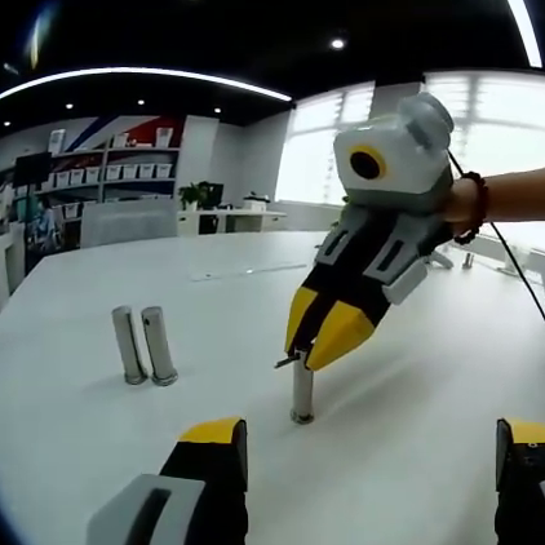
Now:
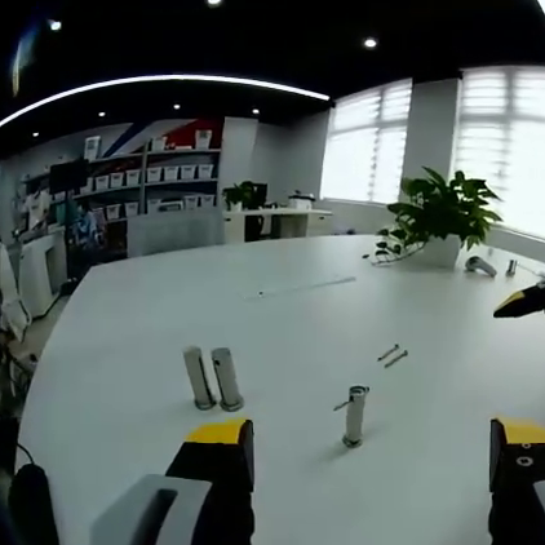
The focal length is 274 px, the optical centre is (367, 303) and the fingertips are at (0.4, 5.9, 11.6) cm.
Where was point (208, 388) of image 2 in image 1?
[139, 361]
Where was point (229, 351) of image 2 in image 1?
[160, 311]
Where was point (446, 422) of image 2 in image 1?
[411, 402]
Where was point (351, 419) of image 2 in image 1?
[299, 395]
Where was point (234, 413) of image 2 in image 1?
[167, 388]
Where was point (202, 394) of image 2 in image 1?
[132, 368]
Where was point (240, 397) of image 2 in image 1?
[174, 370]
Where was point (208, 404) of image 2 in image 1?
[139, 378]
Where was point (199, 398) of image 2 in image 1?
[129, 372]
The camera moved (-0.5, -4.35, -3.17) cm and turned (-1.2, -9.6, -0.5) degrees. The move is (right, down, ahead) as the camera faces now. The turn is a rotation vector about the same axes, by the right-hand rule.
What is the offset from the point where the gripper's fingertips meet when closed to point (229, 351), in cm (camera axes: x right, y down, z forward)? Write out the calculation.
Match in image 1: (160, 311)
Lens distortion: too large to triangulate
Estimated depth ≈ 23.2 cm
Right of the camera ≈ -13.0 cm
Down from the camera ≈ 4.6 cm
Offset = (right, down, depth) - fingertips = (-13.0, 4.6, 23.2) - (0.4, 5.9, 11.6) = (-13.4, -1.3, 11.6) cm
Between the fingers? no
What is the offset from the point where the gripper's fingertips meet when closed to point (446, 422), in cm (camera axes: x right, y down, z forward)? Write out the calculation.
Match in image 1: (411, 402)
Lens distortion: too large to triangulate
Estimated depth ≈ 26.4 cm
Right of the camera ≈ 8.4 cm
Down from the camera ≈ 12.8 cm
Offset = (right, down, depth) - fingertips = (8.4, 12.8, 26.4) - (0.4, 5.9, 11.6) = (8.0, 6.9, 14.8) cm
Between the fingers? no
